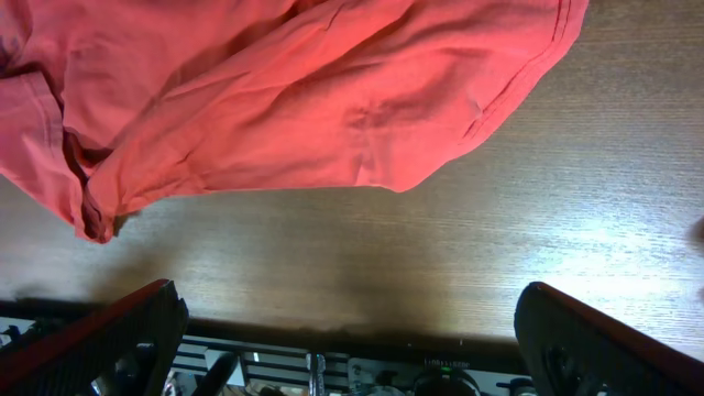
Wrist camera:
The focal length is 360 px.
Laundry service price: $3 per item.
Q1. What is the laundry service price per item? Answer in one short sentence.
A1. The laundry service price is $3 per item.

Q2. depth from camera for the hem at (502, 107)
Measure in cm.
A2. About 27.7 cm.

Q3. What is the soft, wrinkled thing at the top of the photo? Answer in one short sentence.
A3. It is a piece of red cloth.

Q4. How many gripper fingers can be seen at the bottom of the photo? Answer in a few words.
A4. Two gripper fingers.

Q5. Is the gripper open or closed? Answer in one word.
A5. Open

